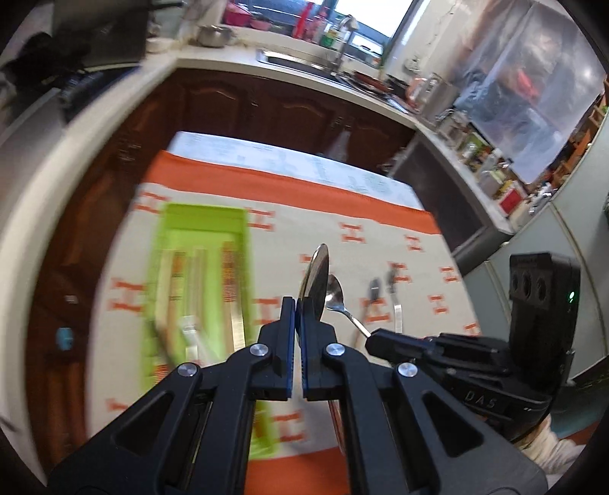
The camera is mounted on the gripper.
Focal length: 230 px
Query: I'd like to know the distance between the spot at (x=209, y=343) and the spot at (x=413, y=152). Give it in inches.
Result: ~44.6 in
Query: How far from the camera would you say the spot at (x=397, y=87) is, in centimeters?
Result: ~111.9 cm
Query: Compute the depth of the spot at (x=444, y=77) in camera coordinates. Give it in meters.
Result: ~1.015 m
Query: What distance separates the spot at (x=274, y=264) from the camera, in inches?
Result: ~13.1 in
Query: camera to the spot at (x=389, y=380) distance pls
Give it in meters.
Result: ~0.065 m
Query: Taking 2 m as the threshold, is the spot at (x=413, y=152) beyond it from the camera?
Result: no
